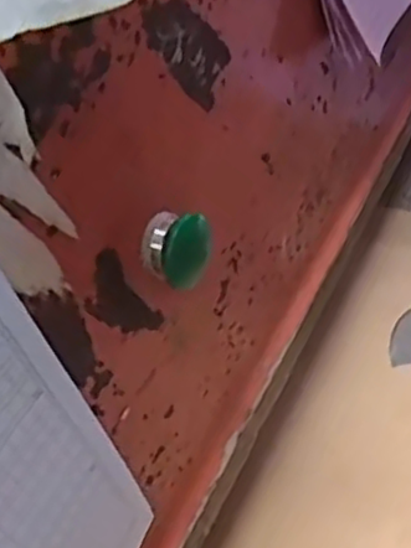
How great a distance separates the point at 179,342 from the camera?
429mm

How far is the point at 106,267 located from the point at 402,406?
1.023ft

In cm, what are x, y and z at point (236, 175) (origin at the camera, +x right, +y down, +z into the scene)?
(1.9, -5.8, 45.5)

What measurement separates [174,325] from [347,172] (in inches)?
9.68

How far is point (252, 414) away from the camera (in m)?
0.506

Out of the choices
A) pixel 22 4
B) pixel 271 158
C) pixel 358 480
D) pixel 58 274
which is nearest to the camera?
pixel 22 4

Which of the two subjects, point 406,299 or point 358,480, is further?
point 406,299

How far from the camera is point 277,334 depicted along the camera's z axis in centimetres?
53.7

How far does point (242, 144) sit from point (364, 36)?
0.127 metres

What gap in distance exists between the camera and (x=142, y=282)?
395 millimetres

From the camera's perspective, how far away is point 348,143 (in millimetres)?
596

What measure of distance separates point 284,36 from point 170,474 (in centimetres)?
27.6

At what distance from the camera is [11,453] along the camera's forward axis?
12.62 inches

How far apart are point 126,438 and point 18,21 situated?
238 mm

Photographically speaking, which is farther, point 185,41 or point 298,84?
point 298,84

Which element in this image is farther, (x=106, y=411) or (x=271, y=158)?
(x=271, y=158)

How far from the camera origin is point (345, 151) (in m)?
0.595

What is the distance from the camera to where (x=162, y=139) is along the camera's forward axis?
38.7 centimetres

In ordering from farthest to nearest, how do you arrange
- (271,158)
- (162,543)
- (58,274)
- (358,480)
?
(358,480) > (271,158) > (162,543) > (58,274)

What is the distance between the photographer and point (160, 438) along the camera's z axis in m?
0.437

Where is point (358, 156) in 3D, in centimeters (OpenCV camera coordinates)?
(12.5, -9.6, 62.2)

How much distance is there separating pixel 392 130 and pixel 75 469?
45.2 cm

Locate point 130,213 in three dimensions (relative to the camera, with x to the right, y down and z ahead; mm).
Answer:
(-35, -29, 378)
